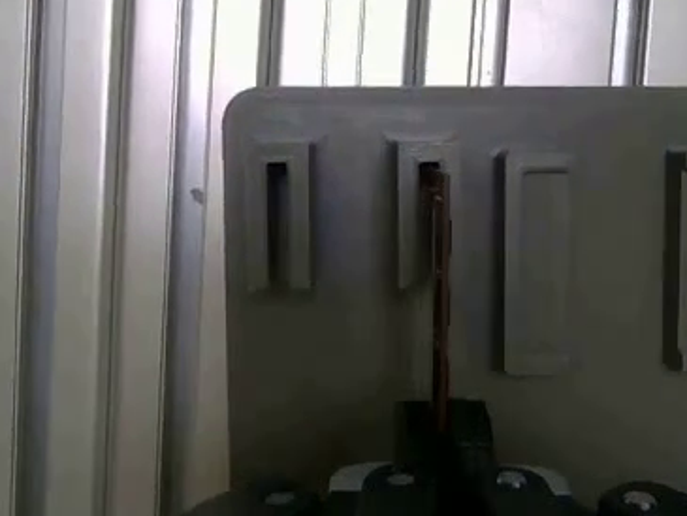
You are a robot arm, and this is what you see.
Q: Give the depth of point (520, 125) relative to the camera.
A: 19 cm
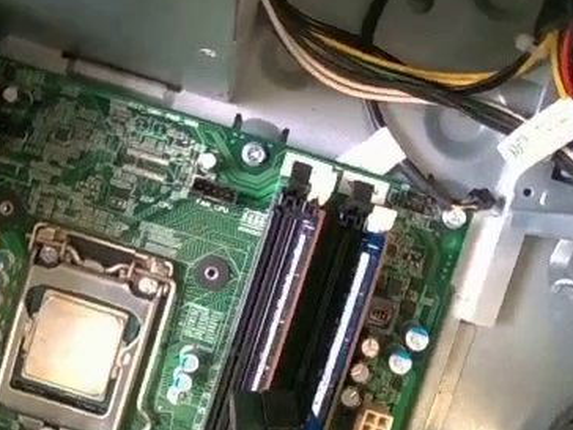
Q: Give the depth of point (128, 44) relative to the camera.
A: 17 cm
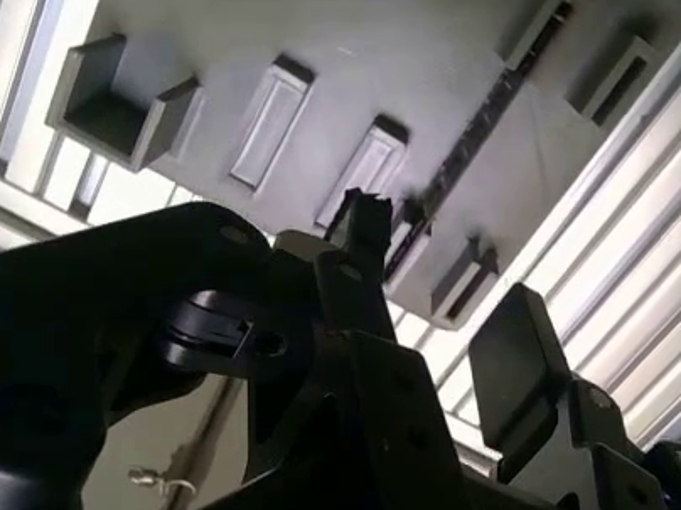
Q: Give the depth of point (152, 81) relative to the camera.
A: 30 cm
